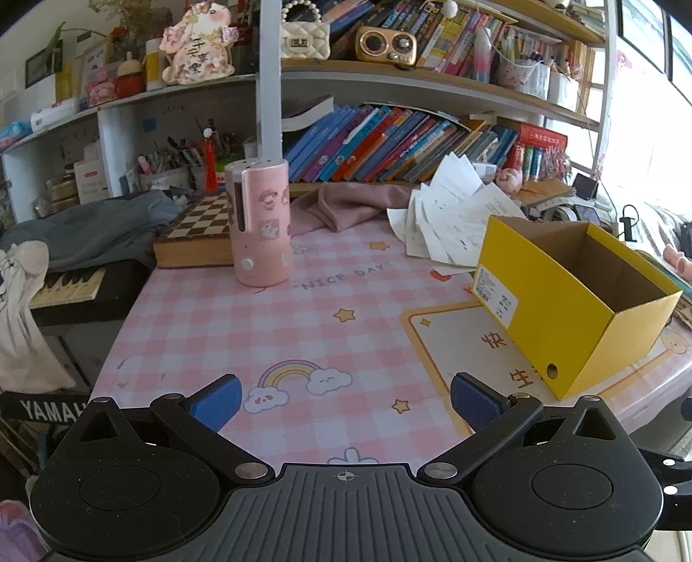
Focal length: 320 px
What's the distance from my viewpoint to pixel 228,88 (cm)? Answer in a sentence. Seen from the camera, pixel 228,88 lies at a depth of 71.4 cm.
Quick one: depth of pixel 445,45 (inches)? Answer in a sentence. Pixel 445,45 sits 22.7 in from the camera.
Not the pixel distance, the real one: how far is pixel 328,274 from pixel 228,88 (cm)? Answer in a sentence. Going straight from pixel 328,274 to pixel 228,88 covers 67.1 cm.
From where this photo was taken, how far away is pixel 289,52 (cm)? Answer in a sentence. Pixel 289,52 appears at a camera distance of 49.6 cm.
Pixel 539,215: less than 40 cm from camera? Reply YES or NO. NO
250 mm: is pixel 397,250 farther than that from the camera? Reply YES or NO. YES
